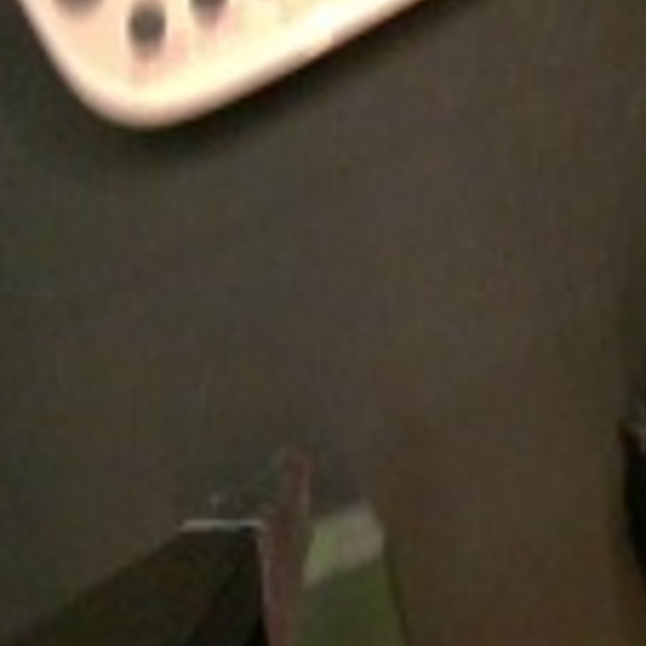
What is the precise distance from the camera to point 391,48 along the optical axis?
253 mm

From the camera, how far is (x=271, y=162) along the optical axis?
24.9cm

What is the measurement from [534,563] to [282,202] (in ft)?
0.346

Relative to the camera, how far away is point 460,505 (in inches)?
9.97

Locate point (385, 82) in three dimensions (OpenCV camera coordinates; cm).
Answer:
(1.8, -5.1, 25.3)

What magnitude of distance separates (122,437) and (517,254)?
0.379 feet

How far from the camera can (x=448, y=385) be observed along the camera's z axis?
25.3 cm

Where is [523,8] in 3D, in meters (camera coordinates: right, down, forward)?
(0.058, -0.069, 0.257)

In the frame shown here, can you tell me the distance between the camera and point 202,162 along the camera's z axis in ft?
0.811

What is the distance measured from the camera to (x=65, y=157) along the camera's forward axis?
243 millimetres

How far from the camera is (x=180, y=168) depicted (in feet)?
0.809

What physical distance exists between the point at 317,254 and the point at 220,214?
0.027 m

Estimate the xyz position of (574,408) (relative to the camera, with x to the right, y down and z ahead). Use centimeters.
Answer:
(7.4, 1.9, 25.6)

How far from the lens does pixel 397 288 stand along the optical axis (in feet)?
0.828

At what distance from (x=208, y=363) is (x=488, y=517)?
0.085 m

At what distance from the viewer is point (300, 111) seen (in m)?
0.250

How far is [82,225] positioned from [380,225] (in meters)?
0.079

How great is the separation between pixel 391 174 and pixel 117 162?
0.242ft
